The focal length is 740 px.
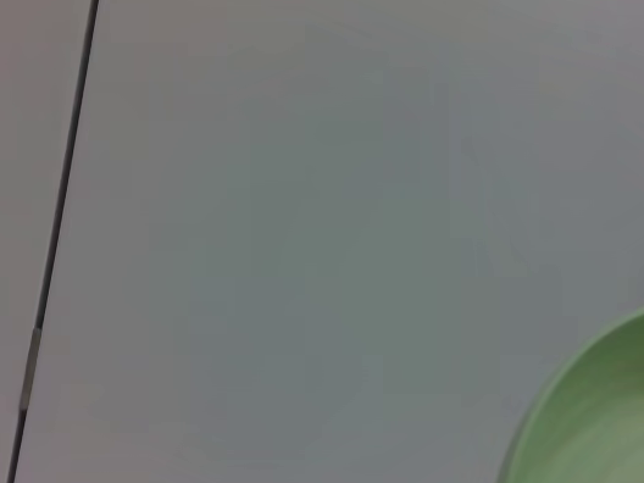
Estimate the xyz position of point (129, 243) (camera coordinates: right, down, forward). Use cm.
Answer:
(-11.0, 0.1, 42.3)

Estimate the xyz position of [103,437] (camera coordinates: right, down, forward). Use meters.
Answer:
(-0.123, 0.110, 0.414)

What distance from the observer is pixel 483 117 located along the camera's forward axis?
46.0cm

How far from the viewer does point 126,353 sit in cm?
41.8

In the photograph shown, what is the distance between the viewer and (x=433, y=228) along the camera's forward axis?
45.0cm

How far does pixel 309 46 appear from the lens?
0.45 meters

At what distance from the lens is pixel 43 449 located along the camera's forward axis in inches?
16.10

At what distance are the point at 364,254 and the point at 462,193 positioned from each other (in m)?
0.07

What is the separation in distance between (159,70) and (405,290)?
0.636 ft

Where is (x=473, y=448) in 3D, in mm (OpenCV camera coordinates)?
(90, 123, 444)

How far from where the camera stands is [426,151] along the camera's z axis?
45.3cm

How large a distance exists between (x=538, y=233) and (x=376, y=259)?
102 mm

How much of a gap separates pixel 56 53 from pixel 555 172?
0.996 feet

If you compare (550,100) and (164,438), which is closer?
(164,438)

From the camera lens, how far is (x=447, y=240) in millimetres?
451

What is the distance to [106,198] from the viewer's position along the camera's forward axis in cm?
42.3

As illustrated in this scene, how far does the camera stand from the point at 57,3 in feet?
1.40

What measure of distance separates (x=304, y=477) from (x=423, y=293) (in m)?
0.13

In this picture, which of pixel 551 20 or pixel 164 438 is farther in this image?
pixel 551 20

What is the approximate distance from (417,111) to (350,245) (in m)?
0.09
